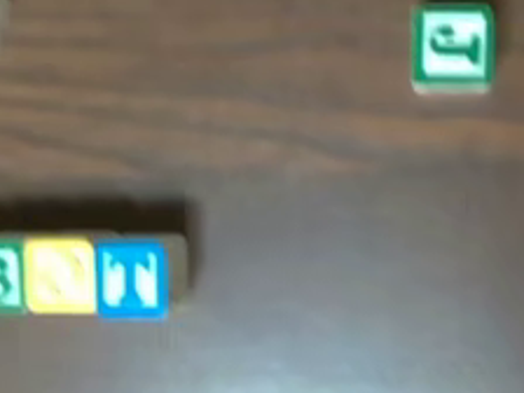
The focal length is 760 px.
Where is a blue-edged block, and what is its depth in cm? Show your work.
Pixel: (132, 256)
Opposite edges: (132, 239), (132, 319)
Size in pixels = 319 - 239 = 80 px
Real size ~ 3.3 cm
Distance from the camera = focal length * real size / size in pixels = 760 * 3.3 / 80 = 31.4 cm
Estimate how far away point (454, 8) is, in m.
0.29
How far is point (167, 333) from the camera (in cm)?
34.1
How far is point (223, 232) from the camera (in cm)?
33.5
